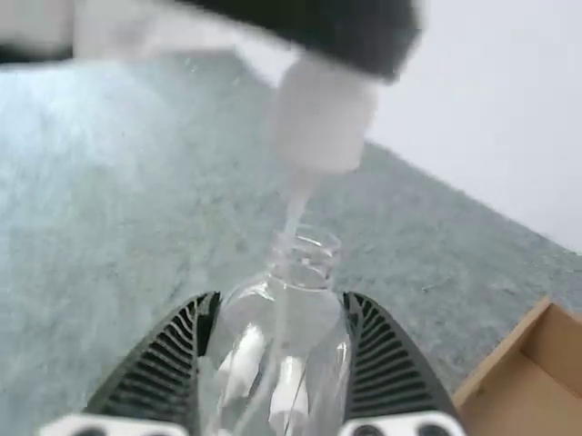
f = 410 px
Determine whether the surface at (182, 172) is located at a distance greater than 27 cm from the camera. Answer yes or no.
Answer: yes
